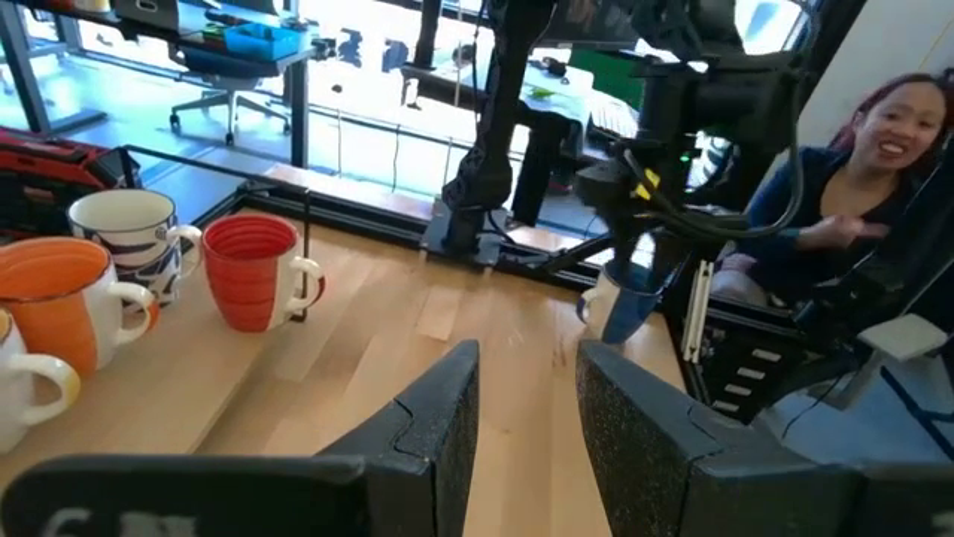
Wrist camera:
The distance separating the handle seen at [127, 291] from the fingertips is 42.7 centimetres.
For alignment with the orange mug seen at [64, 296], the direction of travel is left.
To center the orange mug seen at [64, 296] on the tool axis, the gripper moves 32.9 centimetres left and 8.5 centimetres down.
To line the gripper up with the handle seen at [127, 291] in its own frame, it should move 31.1 centimetres left and 9.7 centimetres down.
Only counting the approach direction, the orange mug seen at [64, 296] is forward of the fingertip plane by 23.9 centimetres.
